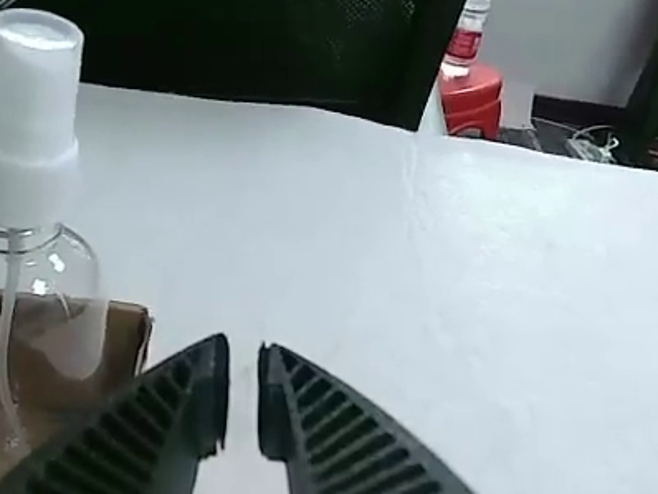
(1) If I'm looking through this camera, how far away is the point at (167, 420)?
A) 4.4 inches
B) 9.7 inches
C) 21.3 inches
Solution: A) 4.4 inches
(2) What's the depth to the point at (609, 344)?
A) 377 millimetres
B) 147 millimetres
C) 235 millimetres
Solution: A) 377 millimetres
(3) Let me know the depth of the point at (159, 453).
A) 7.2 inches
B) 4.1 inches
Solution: B) 4.1 inches
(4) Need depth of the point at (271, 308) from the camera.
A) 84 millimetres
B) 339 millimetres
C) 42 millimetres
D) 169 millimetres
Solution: B) 339 millimetres
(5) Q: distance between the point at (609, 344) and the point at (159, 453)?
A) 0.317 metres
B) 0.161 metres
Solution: A) 0.317 metres
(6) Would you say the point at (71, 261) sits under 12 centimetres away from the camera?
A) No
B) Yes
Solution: A) No
